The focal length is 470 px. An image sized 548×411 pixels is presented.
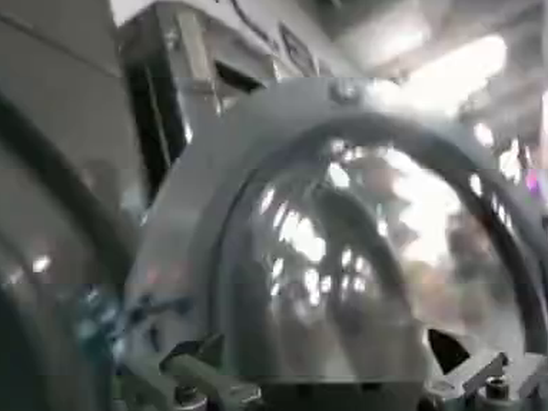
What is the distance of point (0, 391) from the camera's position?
1.033ft

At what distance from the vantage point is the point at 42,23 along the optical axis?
1.430 feet

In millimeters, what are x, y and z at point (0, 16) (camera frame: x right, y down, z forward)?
(-217, -150, 402)

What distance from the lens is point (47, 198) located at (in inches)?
14.96

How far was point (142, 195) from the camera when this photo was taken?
0.460 metres

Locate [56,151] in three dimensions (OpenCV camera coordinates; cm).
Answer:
(-17.5, -4.3, 39.8)

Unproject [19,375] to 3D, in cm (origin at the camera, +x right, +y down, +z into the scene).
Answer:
(-16.9, 11.4, 32.0)

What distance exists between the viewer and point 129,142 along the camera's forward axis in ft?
1.560

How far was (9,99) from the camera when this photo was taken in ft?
1.243

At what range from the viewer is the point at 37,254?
1.154 ft

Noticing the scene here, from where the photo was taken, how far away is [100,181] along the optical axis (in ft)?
1.399

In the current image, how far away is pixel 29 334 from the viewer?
0.323 m
